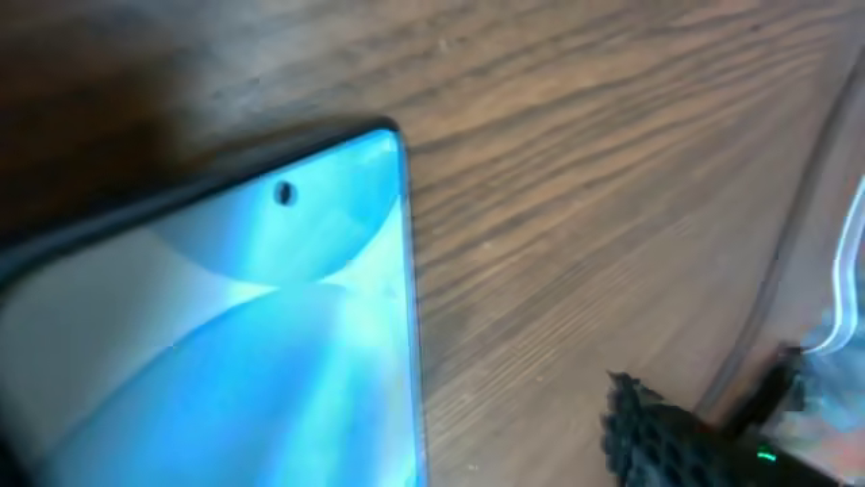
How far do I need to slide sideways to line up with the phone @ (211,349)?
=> left: 0.04 m
